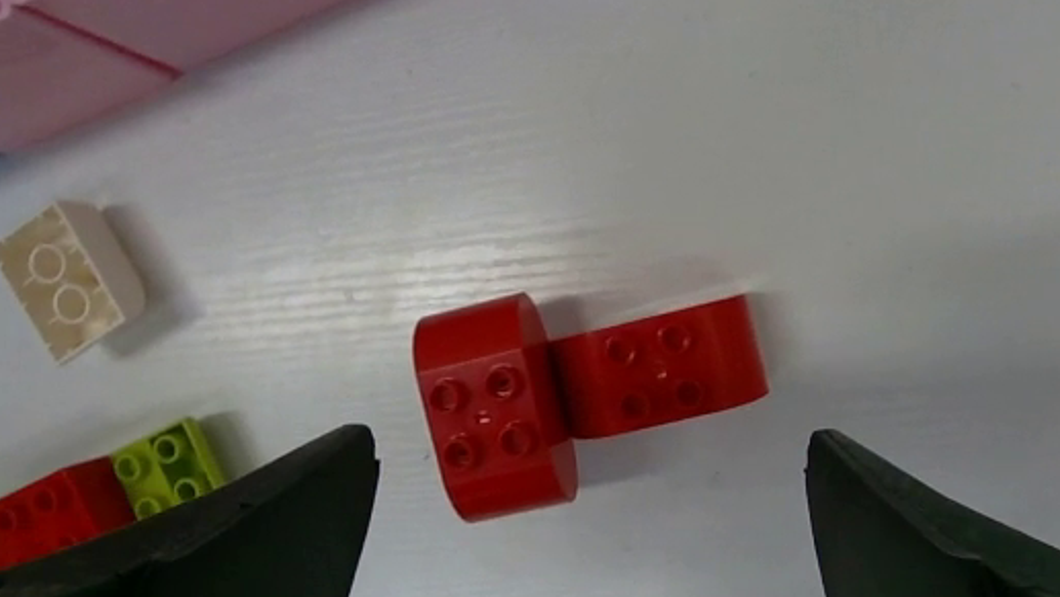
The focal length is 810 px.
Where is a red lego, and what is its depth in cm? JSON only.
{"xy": [507, 460], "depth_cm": 21.8}
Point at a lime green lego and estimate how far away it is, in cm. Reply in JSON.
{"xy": [165, 470], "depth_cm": 27.1}
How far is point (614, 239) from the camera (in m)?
0.268
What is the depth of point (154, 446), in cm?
26.9
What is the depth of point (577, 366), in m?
0.236
